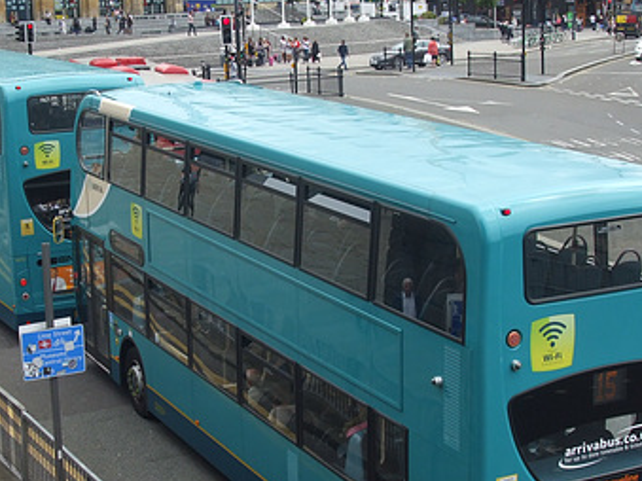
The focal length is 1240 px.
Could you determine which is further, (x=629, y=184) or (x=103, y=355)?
(x=103, y=355)

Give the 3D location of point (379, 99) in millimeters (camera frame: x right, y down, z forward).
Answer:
(2389, -5783, 51377)

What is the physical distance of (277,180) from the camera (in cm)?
1178

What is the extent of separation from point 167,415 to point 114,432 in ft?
3.03

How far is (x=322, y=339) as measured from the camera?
1076 cm

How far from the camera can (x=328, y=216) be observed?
423 inches

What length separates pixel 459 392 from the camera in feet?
28.9

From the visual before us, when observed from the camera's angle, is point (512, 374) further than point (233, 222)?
No

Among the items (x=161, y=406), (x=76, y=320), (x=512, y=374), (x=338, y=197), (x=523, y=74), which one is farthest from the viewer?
(x=523, y=74)

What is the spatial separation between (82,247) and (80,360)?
686 centimetres

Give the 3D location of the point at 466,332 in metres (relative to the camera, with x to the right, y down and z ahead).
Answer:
(1.00, 0.63, 8.67)

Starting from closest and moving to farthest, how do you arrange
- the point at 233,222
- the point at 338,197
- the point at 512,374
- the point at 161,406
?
1. the point at 512,374
2. the point at 338,197
3. the point at 233,222
4. the point at 161,406

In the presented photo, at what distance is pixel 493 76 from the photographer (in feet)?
197

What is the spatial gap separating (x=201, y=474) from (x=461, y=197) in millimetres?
6358

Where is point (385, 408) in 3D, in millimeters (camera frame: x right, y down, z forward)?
(503, 1315, 9793)

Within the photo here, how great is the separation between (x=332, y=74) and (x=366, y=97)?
6.28 metres

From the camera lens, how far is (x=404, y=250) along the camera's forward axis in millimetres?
9571

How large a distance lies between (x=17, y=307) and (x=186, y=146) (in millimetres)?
6288

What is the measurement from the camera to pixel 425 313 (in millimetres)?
9198

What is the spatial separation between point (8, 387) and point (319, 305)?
7.88 meters

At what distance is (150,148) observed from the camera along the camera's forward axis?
586 inches

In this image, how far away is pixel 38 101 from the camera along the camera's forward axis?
731 inches

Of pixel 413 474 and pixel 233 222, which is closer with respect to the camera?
pixel 413 474
